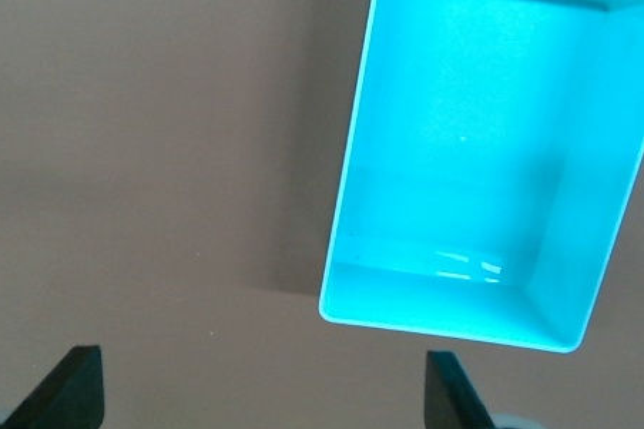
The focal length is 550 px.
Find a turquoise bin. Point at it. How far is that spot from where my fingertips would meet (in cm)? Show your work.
Where the fingertips would meet: pixel (269, 362), depth ≈ 16.4 cm
Turquoise bin: pixel (509, 89), depth ≈ 53.4 cm
Ahead = object depth - fingertip depth = 53.4 - 16.4 = 37.0 cm
Right of the fingertips ≈ 20.9 cm
Down from the fingertips ≈ -13.0 cm
Straight-line distance = √(ahead² + right² + down²) = √(37.0² + 20.9² + (-13.0)²) = 44.4 cm
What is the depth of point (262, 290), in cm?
59.8
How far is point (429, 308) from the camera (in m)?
0.519
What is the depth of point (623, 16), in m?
0.490
